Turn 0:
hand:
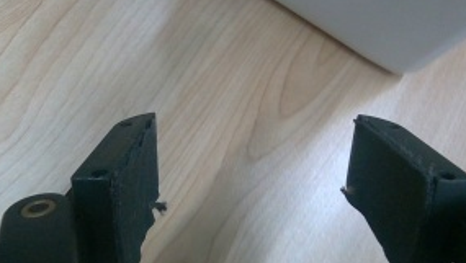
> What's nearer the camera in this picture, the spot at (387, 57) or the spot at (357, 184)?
The spot at (357, 184).
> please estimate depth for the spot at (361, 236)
Approx. 16.3 cm.
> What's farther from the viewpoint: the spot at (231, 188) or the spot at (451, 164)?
The spot at (231, 188).
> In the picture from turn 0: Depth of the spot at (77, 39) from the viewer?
Approx. 17.3 cm.
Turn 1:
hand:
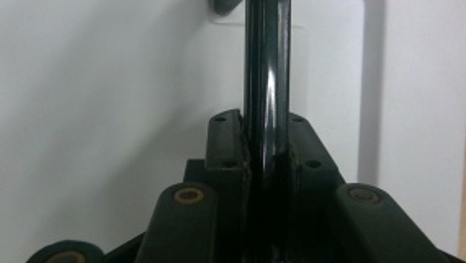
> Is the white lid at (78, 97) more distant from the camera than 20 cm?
No.
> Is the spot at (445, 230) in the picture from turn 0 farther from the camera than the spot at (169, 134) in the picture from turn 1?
No.
